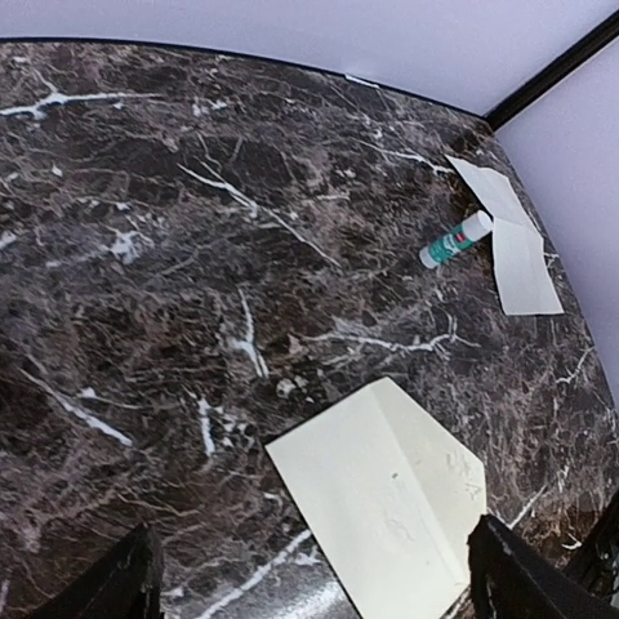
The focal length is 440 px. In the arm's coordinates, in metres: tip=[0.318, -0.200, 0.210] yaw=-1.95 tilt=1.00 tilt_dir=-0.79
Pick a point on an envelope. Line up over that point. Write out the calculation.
Envelope: pixel (386, 489)
Spot straight below the gripper: (150, 520)
Error right in the image ≈ 0.184 m
Error up in the image ≈ 0.026 m
Image right, in the arm's axes = (cos(yaw), sin(yaw)) = (cos(-1.95), sin(-1.95)) = (-0.370, -0.929)
Image up, in the arm's axes = (-sin(yaw), cos(yaw)) = (0.929, -0.370)
Move = error right · image right + error up · image up = 0.184 · (-0.370, -0.929) + 0.026 · (0.929, -0.370) = (-0.044, -0.181) m
Target = tip + move = (0.318, -0.200) + (-0.044, -0.181) = (0.274, -0.381) m
Distance to move = √((-0.044)² + (-0.181)²) = 0.186 m
Lined up to begin with (within 0.02 m)? 0.186 ≥ 0.02, so no
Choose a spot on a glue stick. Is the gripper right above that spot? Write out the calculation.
Glue stick: pixel (477, 226)
Spot straight below the gripper: (150, 520)
Error right in the image ≈ 0.259 m
Error up in the image ≈ 0.261 m
Image right, in the arm's axes = (cos(yaw), sin(yaw)) = (cos(-1.95), sin(-1.95)) = (-0.370, -0.929)
Image up, in the arm's axes = (-sin(yaw), cos(yaw)) = (0.929, -0.370)
Move = error right · image right + error up · image up = 0.259 · (-0.370, -0.929) + 0.261 · (0.929, -0.370) = (0.147, -0.337) m
Target = tip + move = (0.318, -0.200) + (0.147, -0.337) = (0.465, -0.537) m
Distance to move = √(0.147² + (-0.337)²) = 0.368 m
Lined up (within 0.02 m)? 0.368 ≥ 0.02, so no
